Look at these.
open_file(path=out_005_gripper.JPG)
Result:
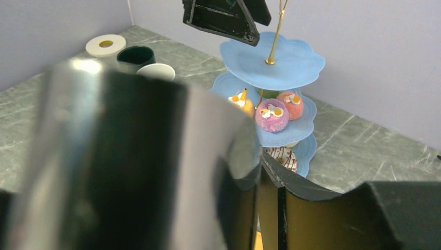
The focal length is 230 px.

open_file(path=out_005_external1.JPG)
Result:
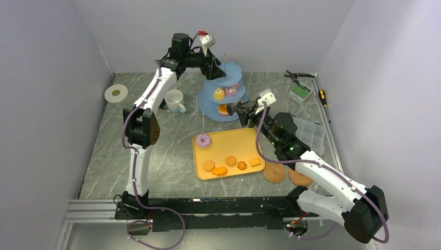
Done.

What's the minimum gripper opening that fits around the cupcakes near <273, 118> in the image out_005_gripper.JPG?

5.4 cm.

